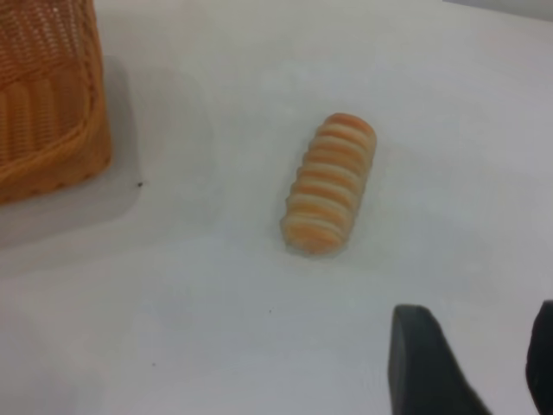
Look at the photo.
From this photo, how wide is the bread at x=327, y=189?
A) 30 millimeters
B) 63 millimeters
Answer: B
